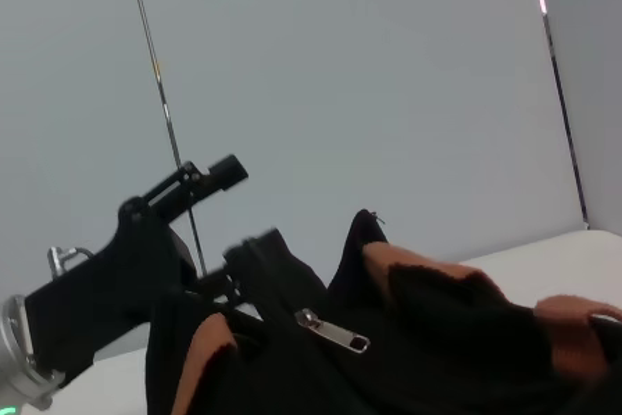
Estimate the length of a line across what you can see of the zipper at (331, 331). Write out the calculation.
True size ≈ 3.3 cm
Edge pixels: (295, 314), (367, 349)
Size in pixels = √((367 - 295)² + (349 - 314)²) = 80 px
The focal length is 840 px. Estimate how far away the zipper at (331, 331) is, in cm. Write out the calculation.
Depth = focal length · true size / size in pixels = 840 · 3.3 / 80 = 34.6 cm
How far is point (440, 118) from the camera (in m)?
0.862
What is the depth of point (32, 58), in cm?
81.7
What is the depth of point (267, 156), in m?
0.845
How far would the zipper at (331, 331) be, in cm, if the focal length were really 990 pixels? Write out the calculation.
Depth = focal length · true size / size in pixels = 990 · 3.3 / 80 = 40.8 cm
